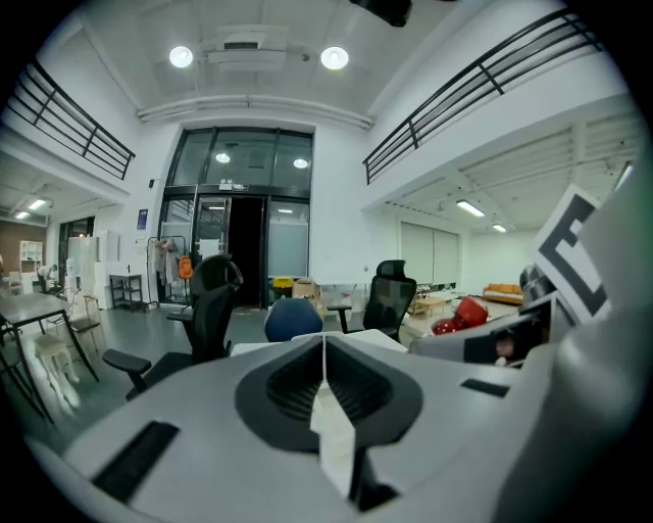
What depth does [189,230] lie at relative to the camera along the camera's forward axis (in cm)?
261.1

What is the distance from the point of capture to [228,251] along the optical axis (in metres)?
2.876

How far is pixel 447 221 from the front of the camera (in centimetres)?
451.8

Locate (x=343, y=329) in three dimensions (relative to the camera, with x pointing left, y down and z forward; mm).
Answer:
(-169, 635, 1375)

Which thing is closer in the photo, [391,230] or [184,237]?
[184,237]

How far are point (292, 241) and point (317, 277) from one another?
37.80 inches

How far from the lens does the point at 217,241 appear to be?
110.62 inches

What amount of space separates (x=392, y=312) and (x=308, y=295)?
1732 mm

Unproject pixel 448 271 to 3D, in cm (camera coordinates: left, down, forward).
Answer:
(-445.6, 33.7, 471.9)

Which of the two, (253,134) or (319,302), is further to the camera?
(253,134)

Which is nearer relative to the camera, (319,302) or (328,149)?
(319,302)

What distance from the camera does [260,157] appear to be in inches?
120.73

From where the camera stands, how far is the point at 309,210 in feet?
11.156

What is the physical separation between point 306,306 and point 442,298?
4.162 m

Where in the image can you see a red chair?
(461,315)

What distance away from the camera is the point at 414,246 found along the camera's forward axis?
162.70 inches

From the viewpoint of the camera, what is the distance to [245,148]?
2.952m

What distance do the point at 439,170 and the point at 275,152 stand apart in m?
3.420
